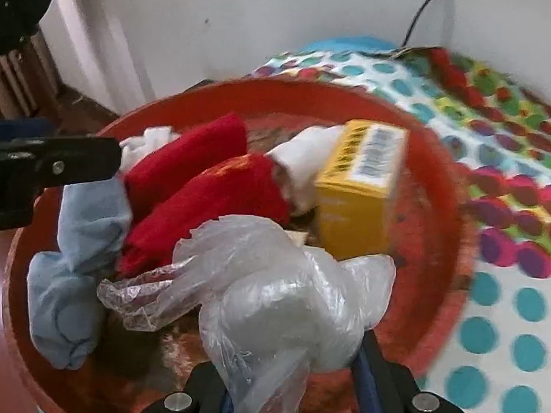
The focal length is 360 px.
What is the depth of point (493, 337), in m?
0.184
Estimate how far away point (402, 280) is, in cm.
21.2
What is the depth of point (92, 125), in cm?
153.9
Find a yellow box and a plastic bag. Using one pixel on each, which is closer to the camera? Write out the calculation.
Yellow box: at (356, 188), depth ≈ 14.2 cm
Plastic bag: at (284, 313), depth ≈ 9.4 cm
Compare the depths: 9.4 < 14.2
Closer to the camera: plastic bag
